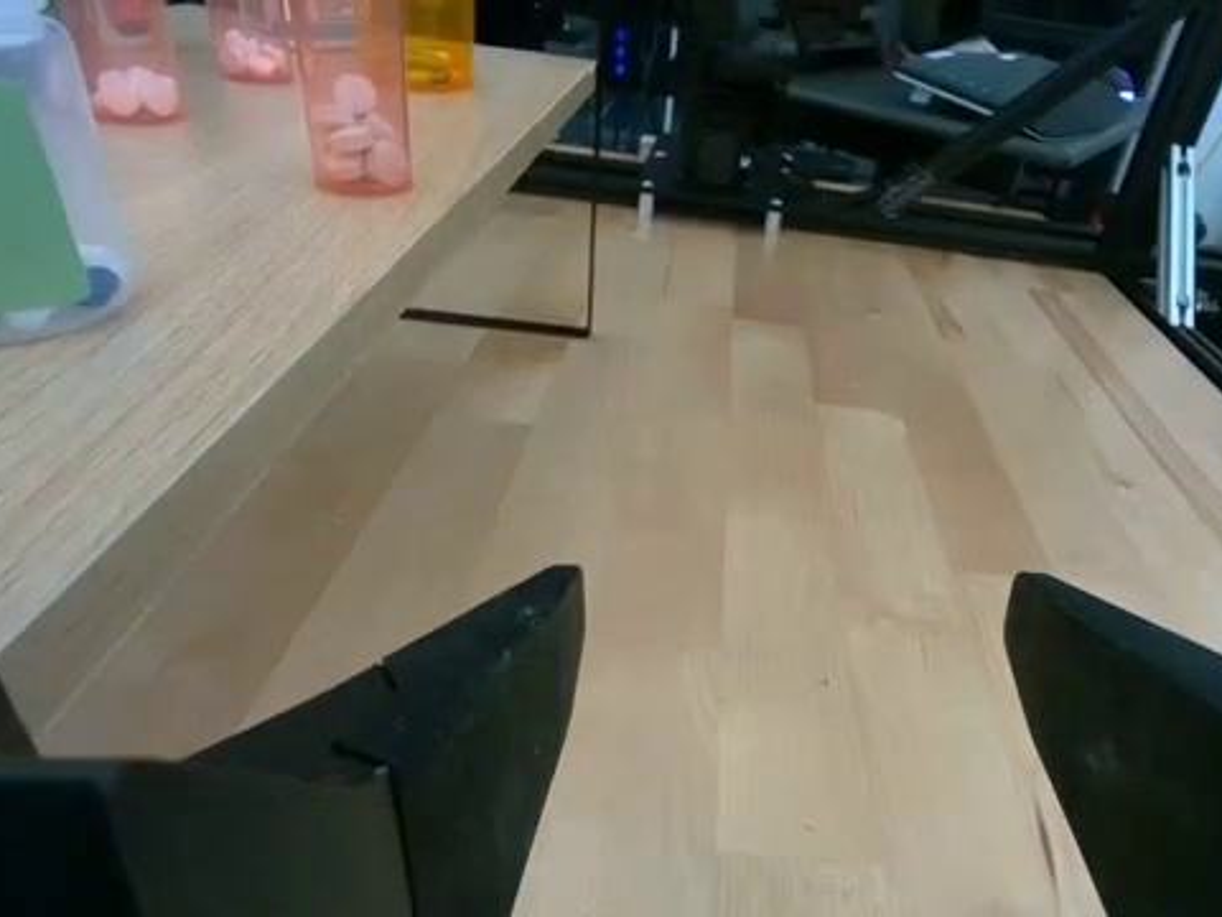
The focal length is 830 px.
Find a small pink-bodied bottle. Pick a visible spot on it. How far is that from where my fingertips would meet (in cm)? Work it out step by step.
Where the fingertips would meet: pixel (801, 613), depth ≈ 11.0 cm
Small pink-bodied bottle: pixel (352, 136), depth ≈ 19.2 cm
Ahead = object depth − fingertip depth = 19.2 − 11.0 = 8.2 cm
Right of the fingertips ≈ -9.8 cm
Down from the fingertips ≈ -9.7 cm
Distance = √(ahead² + right² + down²) = √(8.2² + (-9.8)² + (-9.7)²) = 16.0 cm
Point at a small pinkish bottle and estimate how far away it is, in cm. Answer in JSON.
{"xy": [263, 54], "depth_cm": 28.0}
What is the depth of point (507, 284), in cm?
55.9
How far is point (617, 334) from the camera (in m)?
0.515
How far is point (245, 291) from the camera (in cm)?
14.9
